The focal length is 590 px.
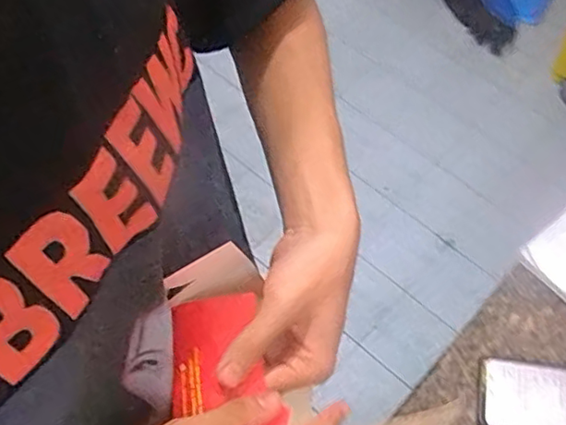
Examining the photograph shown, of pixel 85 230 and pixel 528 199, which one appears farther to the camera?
pixel 528 199

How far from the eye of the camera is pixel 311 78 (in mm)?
450

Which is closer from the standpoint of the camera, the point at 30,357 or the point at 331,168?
the point at 30,357

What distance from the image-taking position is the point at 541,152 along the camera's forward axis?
71.48 inches

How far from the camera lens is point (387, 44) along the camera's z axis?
2.352 metres

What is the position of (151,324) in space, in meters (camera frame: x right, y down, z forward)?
(-0.071, 0.062, 0.331)

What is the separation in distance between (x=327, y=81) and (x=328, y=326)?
0.194 m

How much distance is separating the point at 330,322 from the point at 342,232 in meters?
0.063

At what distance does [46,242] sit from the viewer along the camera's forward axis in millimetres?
247

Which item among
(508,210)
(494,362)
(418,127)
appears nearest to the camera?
(494,362)

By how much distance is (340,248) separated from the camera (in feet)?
1.293

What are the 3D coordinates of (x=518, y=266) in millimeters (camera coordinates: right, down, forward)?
(281, 64, 675)

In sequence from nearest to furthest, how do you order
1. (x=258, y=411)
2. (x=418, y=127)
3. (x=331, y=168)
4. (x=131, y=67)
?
(x=131, y=67), (x=258, y=411), (x=331, y=168), (x=418, y=127)

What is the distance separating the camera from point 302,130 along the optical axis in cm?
42.9

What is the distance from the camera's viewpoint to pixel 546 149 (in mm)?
1813

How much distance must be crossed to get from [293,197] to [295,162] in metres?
0.026

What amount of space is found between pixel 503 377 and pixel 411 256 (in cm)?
110.2

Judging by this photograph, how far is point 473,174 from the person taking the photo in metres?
1.833

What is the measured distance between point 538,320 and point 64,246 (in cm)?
55.8

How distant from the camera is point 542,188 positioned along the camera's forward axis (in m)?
1.715

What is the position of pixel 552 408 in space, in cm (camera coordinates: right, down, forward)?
(28.2, 20.5, 58.1)

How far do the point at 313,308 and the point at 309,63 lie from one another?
0.194 meters

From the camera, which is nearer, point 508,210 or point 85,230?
point 85,230
